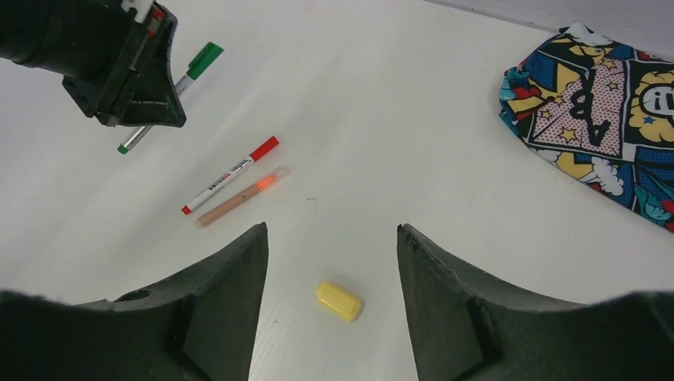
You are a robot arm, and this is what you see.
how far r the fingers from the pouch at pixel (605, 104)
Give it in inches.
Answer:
About 17 in.
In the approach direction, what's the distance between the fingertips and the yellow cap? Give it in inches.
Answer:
The yellow cap: 2 in.
